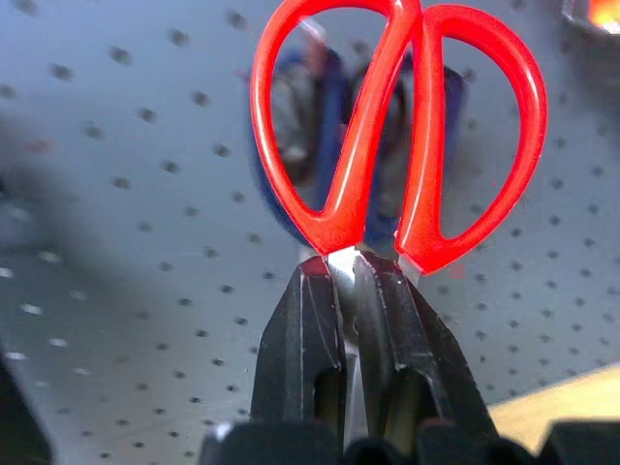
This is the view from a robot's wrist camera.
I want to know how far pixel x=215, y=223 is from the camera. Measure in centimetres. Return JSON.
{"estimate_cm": 19.3}
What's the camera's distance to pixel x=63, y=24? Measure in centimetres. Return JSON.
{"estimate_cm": 14.6}
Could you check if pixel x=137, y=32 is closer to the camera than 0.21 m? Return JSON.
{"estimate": true}
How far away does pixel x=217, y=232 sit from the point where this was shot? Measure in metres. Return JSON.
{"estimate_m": 0.195}
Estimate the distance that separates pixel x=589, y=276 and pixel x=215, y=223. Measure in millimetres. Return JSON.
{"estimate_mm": 239}
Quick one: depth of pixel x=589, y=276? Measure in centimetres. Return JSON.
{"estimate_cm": 24.8}
